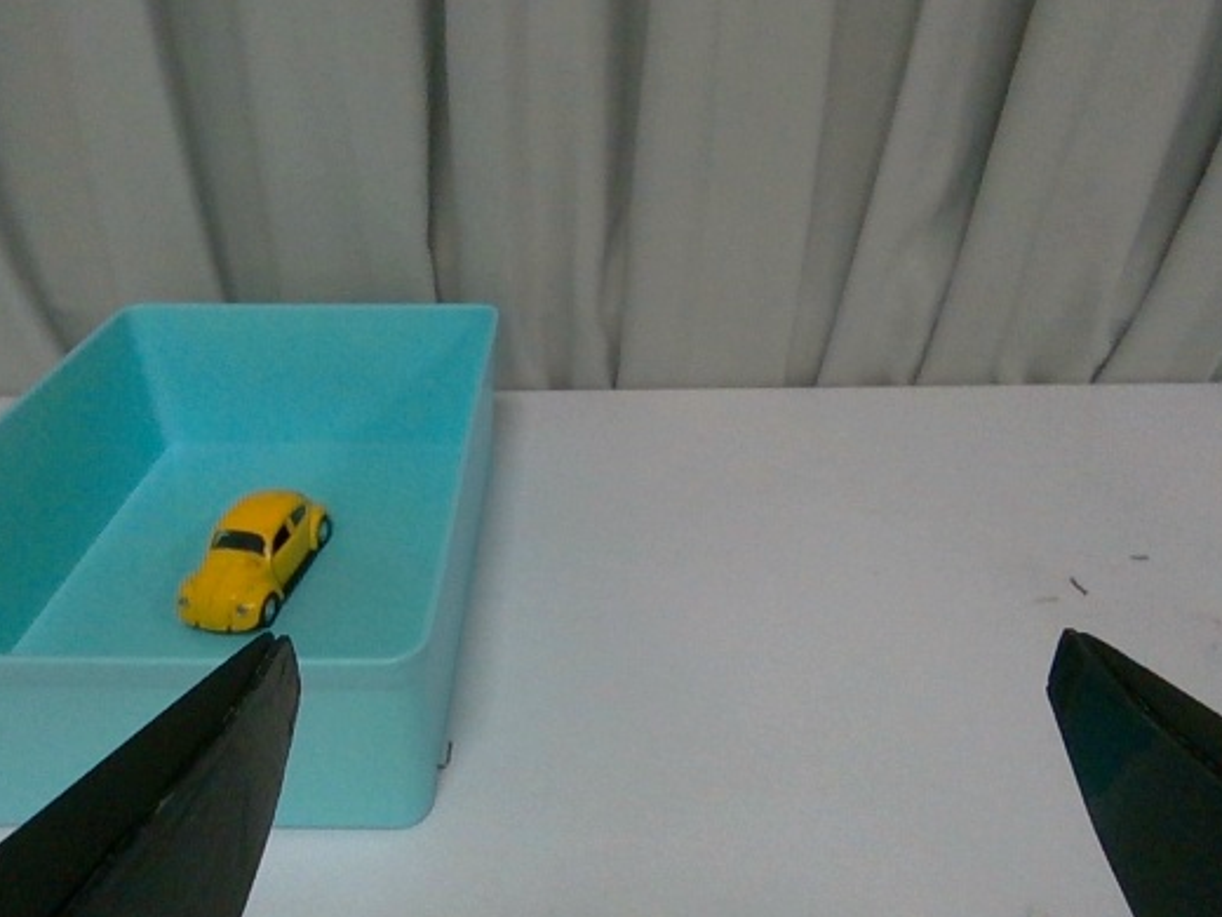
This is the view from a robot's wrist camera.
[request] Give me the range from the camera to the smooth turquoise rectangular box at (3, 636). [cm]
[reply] Roughly 44.6 cm from the viewpoint.
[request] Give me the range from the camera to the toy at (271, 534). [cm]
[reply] Roughly 45.6 cm from the viewpoint.
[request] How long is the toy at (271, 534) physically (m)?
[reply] I'd guess 0.079 m.
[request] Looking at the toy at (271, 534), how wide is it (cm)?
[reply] 4.7 cm
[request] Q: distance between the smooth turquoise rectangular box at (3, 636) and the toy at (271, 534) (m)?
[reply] Best guess: 0.135 m.
